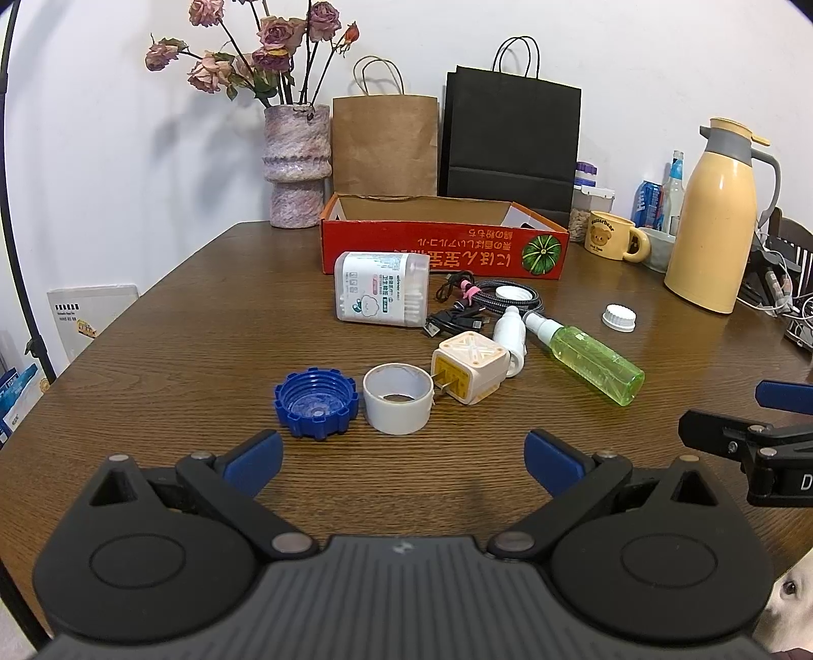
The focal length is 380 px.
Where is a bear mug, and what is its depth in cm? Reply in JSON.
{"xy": [612, 235], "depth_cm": 62.5}
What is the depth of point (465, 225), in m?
0.451
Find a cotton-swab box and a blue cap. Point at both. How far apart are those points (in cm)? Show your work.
Cotton-swab box: pixel (380, 288), depth ≈ 33.2 cm
Blue cap: pixel (315, 403), depth ≈ 24.4 cm
Offset across the image ≈ 9.5 cm
Depth offset = 33.2 − 24.4 = 8.8 cm
Total distance = √(offset across the image² + depth offset²) = √(9.5² + 8.8²) = 12.9 cm
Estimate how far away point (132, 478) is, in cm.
7.0
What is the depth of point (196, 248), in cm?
80.3
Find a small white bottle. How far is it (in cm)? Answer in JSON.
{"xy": [511, 339], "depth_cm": 29.2}
